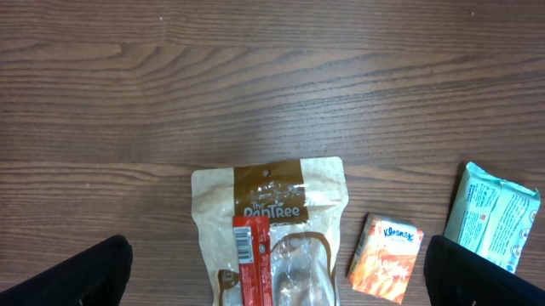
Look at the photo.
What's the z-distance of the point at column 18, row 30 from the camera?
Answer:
approx. 28.1 centimetres
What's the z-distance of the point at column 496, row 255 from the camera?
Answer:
approx. 27.1 centimetres
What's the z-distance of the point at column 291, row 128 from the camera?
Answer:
approx. 28.8 centimetres
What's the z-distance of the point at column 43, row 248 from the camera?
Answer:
approx. 28.3 centimetres
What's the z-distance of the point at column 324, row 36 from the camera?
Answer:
approx. 28.8 centimetres
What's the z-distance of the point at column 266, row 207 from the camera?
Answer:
approx. 26.5 centimetres
